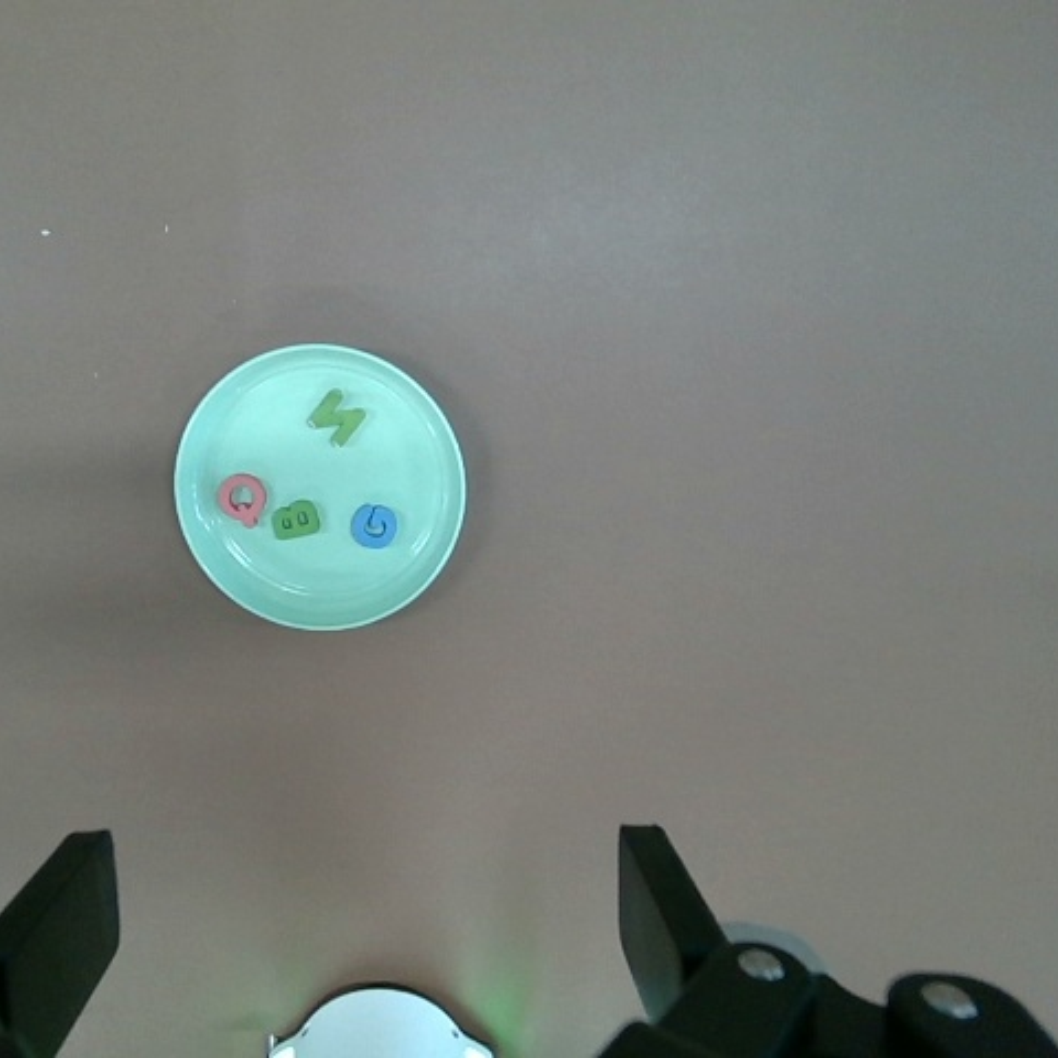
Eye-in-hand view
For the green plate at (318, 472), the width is 7.8 inches.
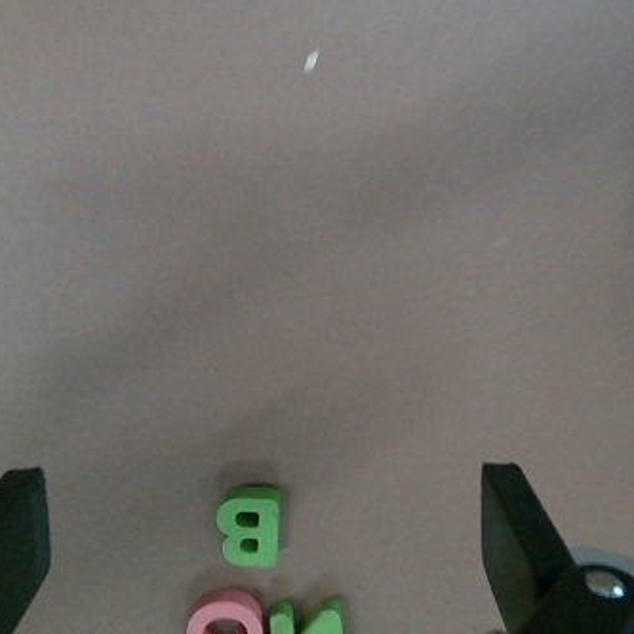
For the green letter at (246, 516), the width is 0.9 inches.
